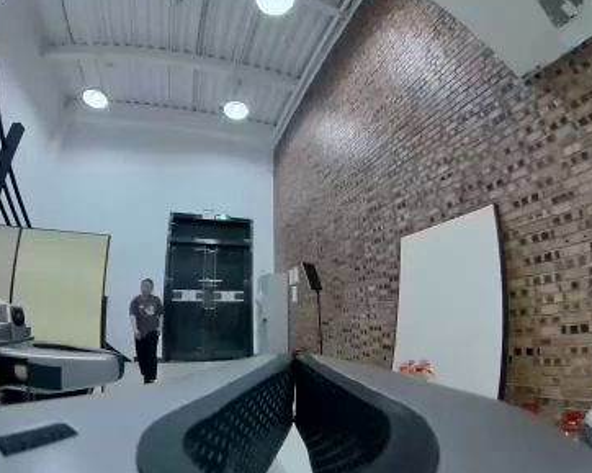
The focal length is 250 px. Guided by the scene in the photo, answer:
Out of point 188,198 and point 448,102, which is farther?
point 188,198

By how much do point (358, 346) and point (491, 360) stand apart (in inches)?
66.25

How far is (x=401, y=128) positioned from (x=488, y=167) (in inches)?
41.44

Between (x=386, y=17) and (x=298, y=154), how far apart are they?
2862 millimetres

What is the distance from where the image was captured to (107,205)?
463.1 cm

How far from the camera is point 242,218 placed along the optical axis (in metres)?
5.770

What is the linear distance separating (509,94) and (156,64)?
5989mm

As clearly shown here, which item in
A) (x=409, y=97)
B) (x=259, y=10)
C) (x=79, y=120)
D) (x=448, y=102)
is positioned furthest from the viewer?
(x=79, y=120)

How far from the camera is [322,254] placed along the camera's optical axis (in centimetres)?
362.5

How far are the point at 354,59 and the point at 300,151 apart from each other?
2.025 m

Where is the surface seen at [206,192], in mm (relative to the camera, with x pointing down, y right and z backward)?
(-1042, -2097, -5576)

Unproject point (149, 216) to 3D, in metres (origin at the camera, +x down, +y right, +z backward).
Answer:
(-0.434, -3.221, -4.966)

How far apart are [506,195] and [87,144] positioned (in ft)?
24.279

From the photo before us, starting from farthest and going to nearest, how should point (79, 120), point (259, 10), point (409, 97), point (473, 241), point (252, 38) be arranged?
point (79, 120) > point (252, 38) > point (259, 10) > point (409, 97) > point (473, 241)

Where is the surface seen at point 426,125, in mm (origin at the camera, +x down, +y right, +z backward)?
(-1003, 1170, -1966)

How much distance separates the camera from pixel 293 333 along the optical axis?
14.476 feet

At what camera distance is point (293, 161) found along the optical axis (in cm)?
502.2

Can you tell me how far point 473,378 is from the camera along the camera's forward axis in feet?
3.796

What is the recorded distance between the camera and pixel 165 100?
527.7 cm

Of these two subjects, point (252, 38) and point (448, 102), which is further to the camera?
point (252, 38)

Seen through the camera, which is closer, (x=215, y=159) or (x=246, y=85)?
(x=246, y=85)

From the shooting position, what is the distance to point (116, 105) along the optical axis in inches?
198.59

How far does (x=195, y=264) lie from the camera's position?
205.23 inches
